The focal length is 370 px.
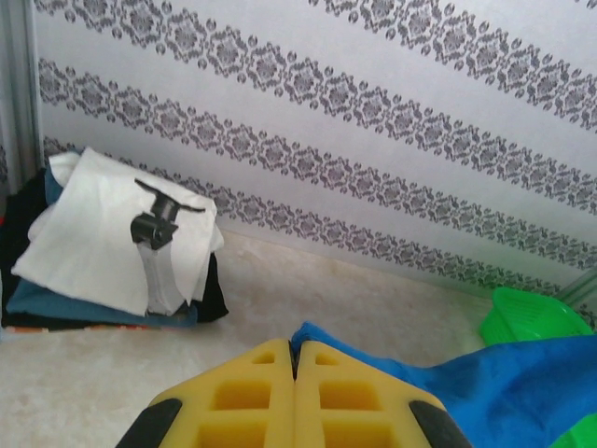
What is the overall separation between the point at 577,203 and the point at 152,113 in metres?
0.82

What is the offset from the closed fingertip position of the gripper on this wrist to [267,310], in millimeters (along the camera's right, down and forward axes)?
(-45, 113, 558)

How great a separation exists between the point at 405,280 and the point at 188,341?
51.9cm

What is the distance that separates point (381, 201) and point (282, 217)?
19.7cm

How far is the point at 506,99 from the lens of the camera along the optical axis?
0.58 meters

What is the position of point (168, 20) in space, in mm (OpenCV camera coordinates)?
(-170, -283, 497)

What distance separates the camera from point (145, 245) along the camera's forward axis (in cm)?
49.8

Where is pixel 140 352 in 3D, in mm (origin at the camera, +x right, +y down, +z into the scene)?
(-216, 178, 517)

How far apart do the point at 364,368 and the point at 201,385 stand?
0.108 ft

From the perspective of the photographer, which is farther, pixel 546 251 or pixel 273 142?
pixel 546 251

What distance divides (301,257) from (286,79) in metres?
0.37

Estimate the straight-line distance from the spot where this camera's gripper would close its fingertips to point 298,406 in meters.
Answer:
0.03

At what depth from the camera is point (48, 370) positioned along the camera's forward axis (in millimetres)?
459

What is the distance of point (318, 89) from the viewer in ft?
1.86

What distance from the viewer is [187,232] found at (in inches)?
21.28

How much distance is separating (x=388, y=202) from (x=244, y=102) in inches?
13.09

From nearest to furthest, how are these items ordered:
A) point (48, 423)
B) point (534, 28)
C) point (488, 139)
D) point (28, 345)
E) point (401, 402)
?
point (401, 402) → point (48, 423) → point (28, 345) → point (534, 28) → point (488, 139)

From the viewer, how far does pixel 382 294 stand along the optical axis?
0.79 meters

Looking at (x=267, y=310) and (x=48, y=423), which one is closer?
(x=48, y=423)

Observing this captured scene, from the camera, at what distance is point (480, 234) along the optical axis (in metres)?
0.78

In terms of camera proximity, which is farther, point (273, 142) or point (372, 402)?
point (273, 142)

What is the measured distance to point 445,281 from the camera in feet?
2.89

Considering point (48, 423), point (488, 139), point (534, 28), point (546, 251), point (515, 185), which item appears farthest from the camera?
point (546, 251)

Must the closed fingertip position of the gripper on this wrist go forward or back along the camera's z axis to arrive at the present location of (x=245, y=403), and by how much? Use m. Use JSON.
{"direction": "back", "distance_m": 0.020}

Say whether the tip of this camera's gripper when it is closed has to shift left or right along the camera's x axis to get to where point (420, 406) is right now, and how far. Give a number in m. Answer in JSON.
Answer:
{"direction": "right", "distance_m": 0.021}

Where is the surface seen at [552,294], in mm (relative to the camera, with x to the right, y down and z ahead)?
(662, 171, 923)

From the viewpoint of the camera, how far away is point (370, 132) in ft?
2.03
